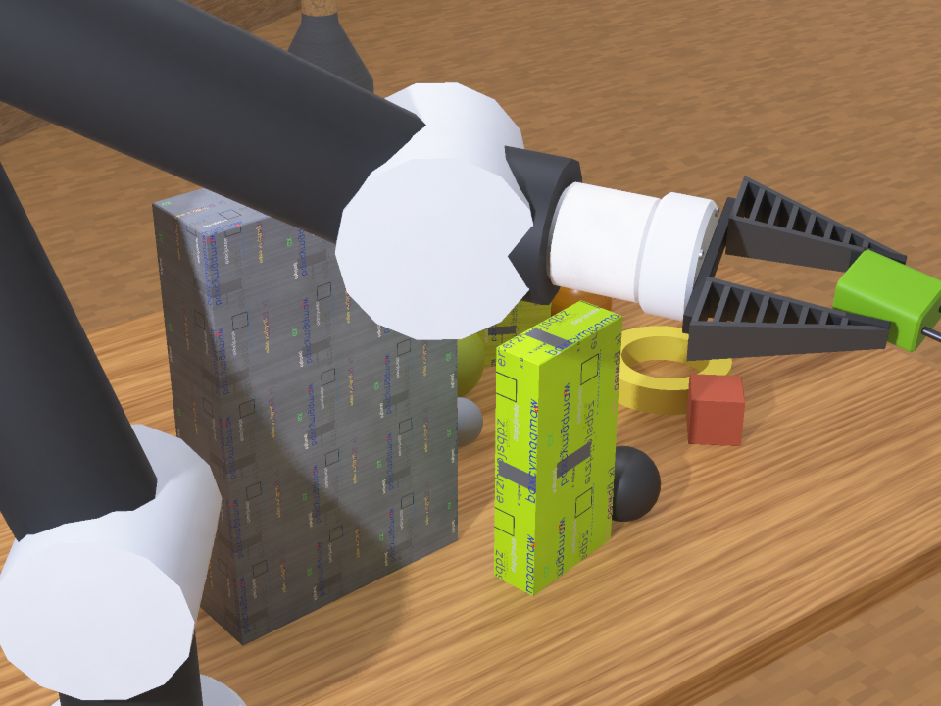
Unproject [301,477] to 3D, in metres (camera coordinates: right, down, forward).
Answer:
(-0.111, 0.081, 1.016)

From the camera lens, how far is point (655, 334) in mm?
1378

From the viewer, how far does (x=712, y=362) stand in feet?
4.378

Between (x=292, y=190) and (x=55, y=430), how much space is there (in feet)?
0.550

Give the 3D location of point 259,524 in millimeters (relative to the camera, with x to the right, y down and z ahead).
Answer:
(-137, 111, 1008)

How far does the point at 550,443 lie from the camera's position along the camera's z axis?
1039 mm

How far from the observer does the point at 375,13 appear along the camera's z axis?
5.064 meters

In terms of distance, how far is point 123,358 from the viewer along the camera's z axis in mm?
1389

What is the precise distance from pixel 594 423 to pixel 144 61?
464mm

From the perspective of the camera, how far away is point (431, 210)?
0.784m

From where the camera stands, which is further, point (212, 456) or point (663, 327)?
point (663, 327)

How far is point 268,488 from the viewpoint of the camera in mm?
1001

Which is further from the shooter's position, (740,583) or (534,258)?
(740,583)

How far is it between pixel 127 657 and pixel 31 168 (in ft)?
10.755

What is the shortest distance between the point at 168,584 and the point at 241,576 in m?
0.228

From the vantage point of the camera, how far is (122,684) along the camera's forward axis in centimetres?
82.0

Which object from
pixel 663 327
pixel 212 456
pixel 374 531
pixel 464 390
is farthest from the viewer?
pixel 663 327
